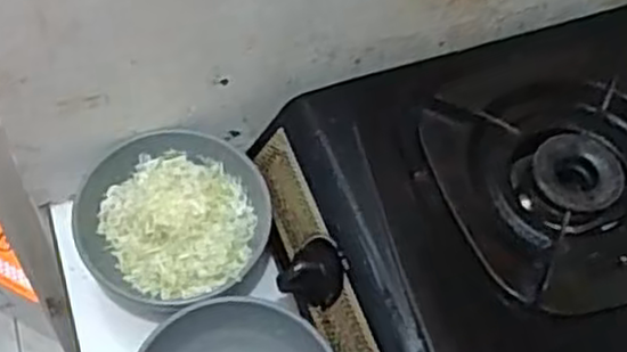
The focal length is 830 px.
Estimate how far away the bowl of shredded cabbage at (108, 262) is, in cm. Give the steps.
Edges: (71, 224), (272, 224)
Real span ≈ 17.0 cm
Apparent span = 272 − 71 = 201 px
Depth = focal length × real span / apparent span = 830 × 17.0 / 201 = 70.2 cm
